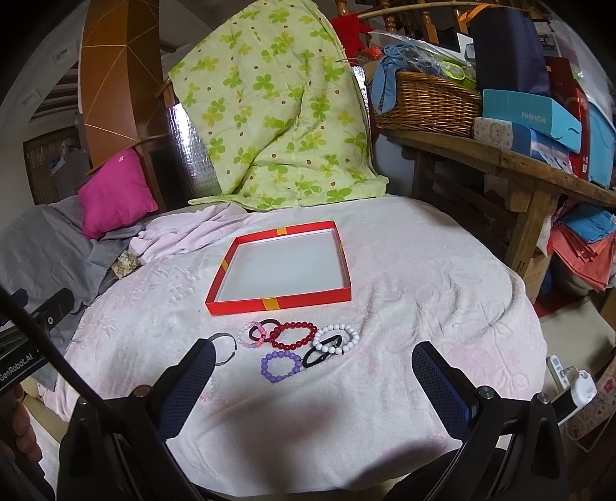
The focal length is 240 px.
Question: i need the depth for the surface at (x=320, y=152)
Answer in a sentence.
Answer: The distance between the lens and the surface at (x=320, y=152) is 93.7 centimeters.

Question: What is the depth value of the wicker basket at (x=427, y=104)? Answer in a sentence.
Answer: The image puts the wicker basket at (x=427, y=104) at a depth of 56.4 centimeters.

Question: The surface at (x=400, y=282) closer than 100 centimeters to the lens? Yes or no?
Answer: yes

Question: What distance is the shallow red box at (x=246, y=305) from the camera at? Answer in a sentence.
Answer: The camera is separated from the shallow red box at (x=246, y=305) by 39.7 centimeters.

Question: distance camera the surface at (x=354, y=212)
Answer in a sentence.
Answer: The surface at (x=354, y=212) sits 73.1 centimeters from the camera.

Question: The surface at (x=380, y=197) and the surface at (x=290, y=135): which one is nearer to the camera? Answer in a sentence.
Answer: Between the surface at (x=380, y=197) and the surface at (x=290, y=135), the one closer to the camera is the surface at (x=380, y=197).

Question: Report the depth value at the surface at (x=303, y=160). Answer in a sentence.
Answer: The estimated depth of the surface at (x=303, y=160) from the camera is 92.9 centimeters.

